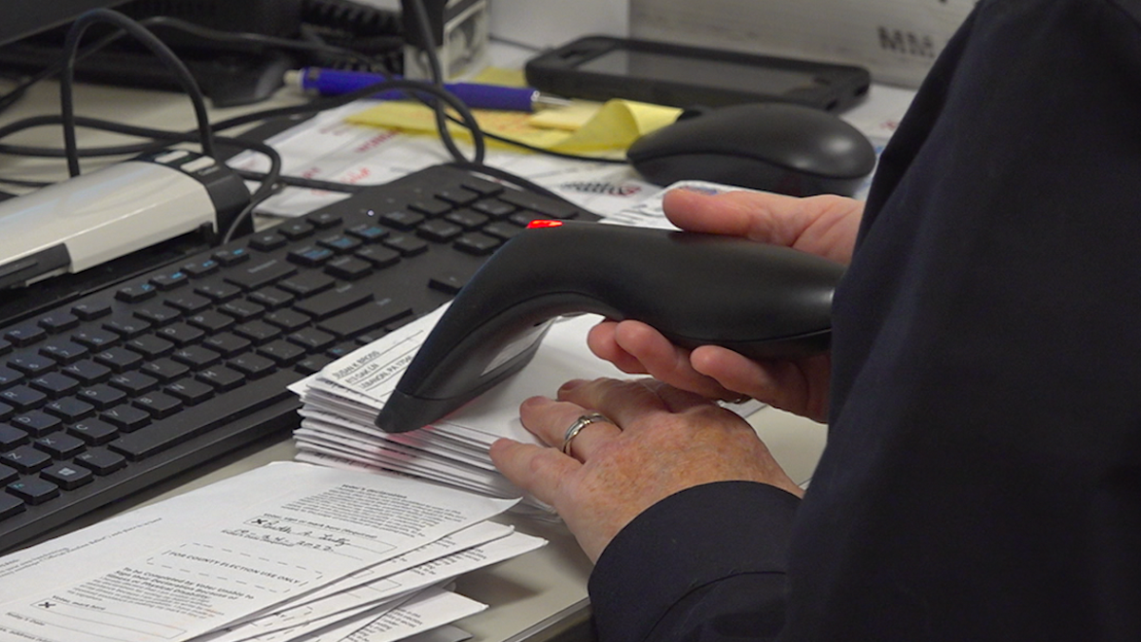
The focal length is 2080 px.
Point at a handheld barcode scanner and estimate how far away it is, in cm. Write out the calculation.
Pixel: (616, 290)
Endpoints: (424, 341), (839, 266)
Size in the image = √((839 − 424)² + (341 − 266)²) = 422 px
True size ≈ 12.6 cm
Distance = focal length × true size ÷ size in the image = 2080 × 12.6 ÷ 422 = 62.1 cm
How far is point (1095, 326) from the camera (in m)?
0.489
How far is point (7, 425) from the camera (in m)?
0.619
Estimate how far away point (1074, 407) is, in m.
0.491
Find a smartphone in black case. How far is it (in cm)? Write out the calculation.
Pixel: (689, 77)
Endpoints: (529, 67), (867, 87)
Size in the image = √((867 − 529)² + (87 − 67)²) = 339 px
True size ≈ 15.1 cm
Distance = focal length × true size ÷ size in the image = 2080 × 15.1 ÷ 339 = 92.6 cm
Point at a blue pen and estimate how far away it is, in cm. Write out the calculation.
Pixel: (457, 88)
Endpoints: (286, 77), (567, 102)
Size in the image = √((567 − 286)² + (102 − 77)²) = 282 px
True size ≈ 12.5 cm
Distance = focal length × true size ÷ size in the image = 2080 × 12.5 ÷ 282 = 92.2 cm
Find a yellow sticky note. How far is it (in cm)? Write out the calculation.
Pixel: (536, 126)
Endpoints: (347, 119), (675, 119)
Size in the image = 675 − 347 = 328 px
True size ≈ 14.0 cm
Distance = focal length × true size ÷ size in the image = 2080 × 14.0 ÷ 328 = 88.8 cm
